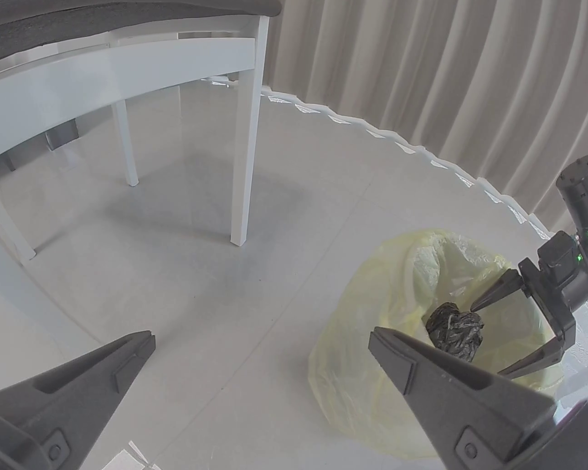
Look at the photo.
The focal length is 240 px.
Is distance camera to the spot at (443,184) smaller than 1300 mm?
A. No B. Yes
B
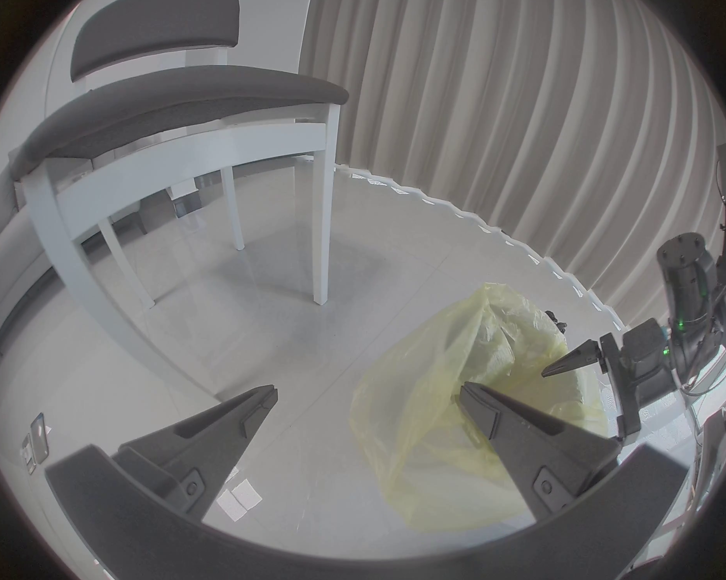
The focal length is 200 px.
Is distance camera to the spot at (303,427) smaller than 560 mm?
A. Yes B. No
A
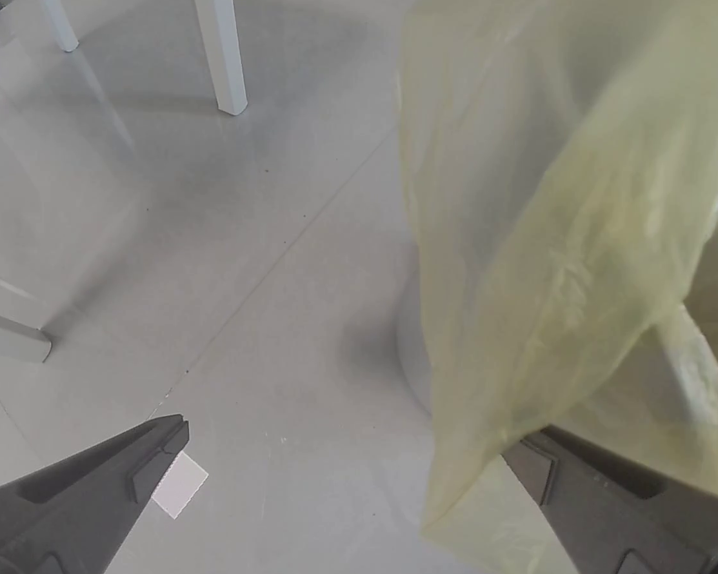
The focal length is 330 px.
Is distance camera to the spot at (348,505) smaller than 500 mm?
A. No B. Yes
B
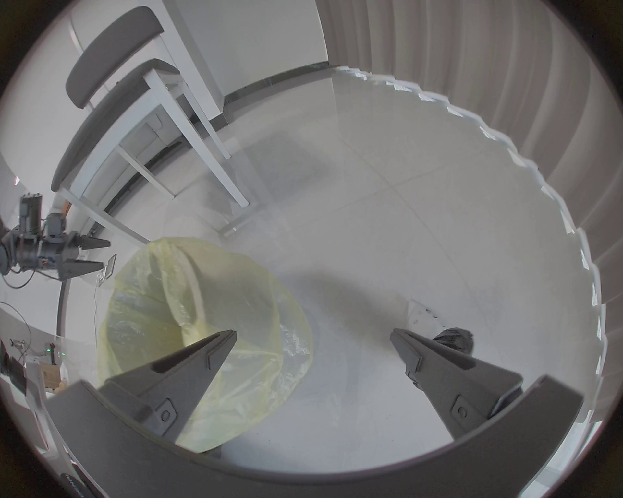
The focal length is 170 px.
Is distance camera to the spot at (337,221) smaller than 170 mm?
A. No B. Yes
A
